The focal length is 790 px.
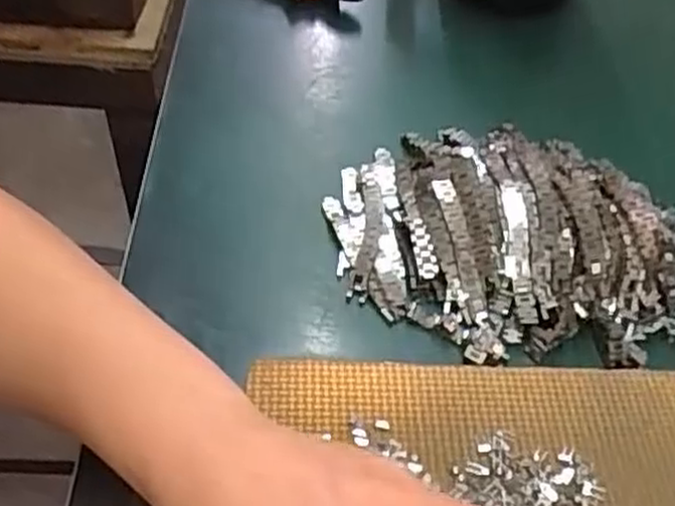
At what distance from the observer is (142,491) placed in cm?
29.9

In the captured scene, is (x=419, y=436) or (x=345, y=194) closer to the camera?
(x=419, y=436)

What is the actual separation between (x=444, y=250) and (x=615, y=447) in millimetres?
131

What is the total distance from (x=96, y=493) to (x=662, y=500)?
0.255m

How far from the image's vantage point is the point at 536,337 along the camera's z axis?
41.8 cm

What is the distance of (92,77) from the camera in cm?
58.8

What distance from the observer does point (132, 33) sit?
58.5cm

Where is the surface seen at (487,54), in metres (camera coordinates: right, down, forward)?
(0.133, -0.176, 0.699)

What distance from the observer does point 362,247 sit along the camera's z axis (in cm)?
44.9

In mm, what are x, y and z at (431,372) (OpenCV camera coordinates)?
(47, 60, 399)

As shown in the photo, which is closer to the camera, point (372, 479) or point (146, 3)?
point (372, 479)

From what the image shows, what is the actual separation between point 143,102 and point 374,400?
33.0 cm

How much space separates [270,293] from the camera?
1.430ft

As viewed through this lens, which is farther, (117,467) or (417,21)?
(417,21)

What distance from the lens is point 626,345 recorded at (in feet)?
1.379

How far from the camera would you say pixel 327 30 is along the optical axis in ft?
2.034

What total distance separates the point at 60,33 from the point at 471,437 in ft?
1.353

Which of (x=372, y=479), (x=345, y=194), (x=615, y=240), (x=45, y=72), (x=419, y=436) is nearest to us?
(x=372, y=479)

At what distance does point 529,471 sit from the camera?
0.362 meters

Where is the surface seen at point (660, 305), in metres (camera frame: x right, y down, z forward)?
(0.180, 0.029, 0.439)

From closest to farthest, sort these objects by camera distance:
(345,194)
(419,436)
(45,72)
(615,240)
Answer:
1. (419,436)
2. (615,240)
3. (345,194)
4. (45,72)

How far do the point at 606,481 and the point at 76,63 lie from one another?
45.7 cm
